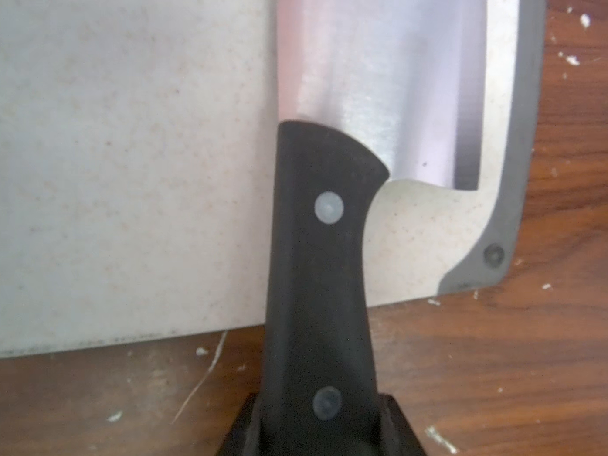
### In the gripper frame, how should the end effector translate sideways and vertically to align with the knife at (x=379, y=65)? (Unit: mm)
18 millimeters right, then 90 millimeters up

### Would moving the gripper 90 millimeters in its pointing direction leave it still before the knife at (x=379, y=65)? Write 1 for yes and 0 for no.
0

